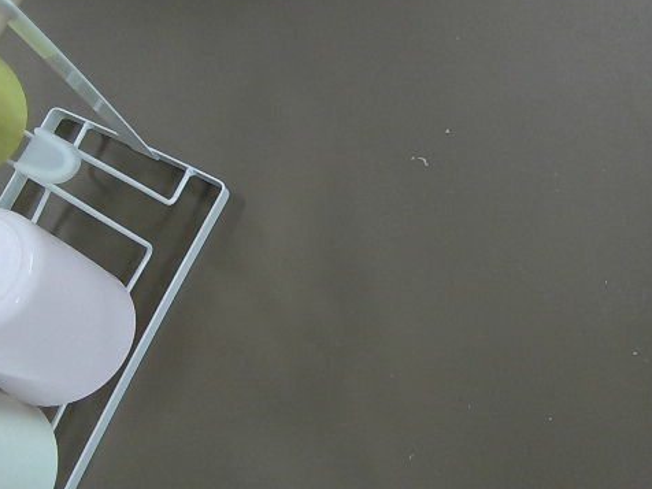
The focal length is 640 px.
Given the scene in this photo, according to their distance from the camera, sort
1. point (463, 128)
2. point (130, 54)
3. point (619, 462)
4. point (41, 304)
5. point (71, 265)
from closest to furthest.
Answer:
1. point (41, 304)
2. point (71, 265)
3. point (619, 462)
4. point (463, 128)
5. point (130, 54)

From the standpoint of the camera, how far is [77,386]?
0.297 m

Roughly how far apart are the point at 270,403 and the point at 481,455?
0.425 feet

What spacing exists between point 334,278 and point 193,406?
11.7cm

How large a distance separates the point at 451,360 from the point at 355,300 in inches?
2.72

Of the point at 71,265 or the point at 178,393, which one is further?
the point at 178,393

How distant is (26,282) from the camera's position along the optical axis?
0.820ft

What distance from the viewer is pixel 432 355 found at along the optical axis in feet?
1.265

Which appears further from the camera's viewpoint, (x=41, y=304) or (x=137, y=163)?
(x=137, y=163)

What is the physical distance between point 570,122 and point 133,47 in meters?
0.299

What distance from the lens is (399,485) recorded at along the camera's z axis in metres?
0.369

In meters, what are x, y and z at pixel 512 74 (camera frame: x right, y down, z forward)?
(0.124, -0.113, 0.427)

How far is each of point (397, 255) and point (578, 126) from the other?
0.146 meters

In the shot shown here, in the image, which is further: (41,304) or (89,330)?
(89,330)

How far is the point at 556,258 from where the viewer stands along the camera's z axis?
0.395m

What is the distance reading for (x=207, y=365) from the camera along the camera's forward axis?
39.3 cm

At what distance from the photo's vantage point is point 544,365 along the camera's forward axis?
38.0 cm

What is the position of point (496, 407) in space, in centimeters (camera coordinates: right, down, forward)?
(10.2, 9.8, 37.6)

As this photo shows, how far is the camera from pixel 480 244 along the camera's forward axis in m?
0.400

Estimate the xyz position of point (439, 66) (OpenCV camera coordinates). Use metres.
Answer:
(0.076, -0.119, 0.431)

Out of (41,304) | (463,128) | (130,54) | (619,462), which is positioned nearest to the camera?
(41,304)

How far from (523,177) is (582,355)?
117 millimetres

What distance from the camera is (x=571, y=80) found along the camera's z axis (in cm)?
42.3
